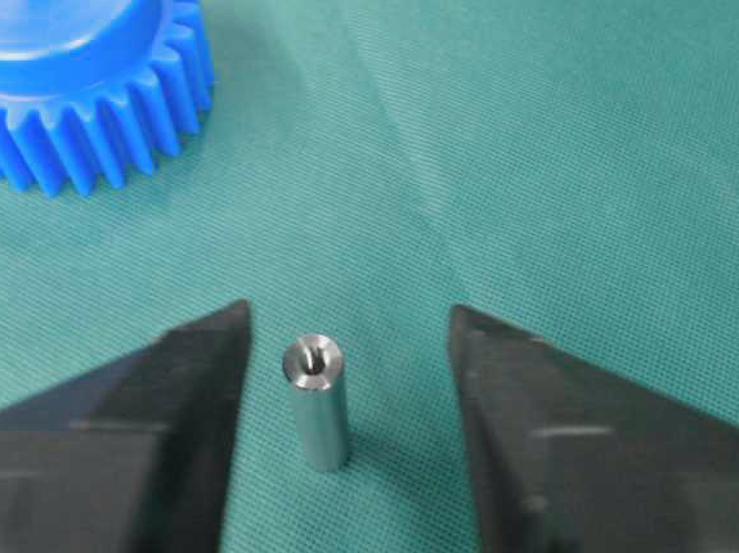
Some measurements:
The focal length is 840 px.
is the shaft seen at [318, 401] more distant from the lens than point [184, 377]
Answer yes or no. yes
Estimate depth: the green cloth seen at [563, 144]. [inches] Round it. About 10 inches.
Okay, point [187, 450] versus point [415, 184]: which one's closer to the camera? The nearer one is point [187, 450].
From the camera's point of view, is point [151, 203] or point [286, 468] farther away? I think point [151, 203].
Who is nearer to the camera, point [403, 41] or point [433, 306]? Should be point [433, 306].
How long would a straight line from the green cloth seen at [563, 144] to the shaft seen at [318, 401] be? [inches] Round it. About 5 inches, straight-line.
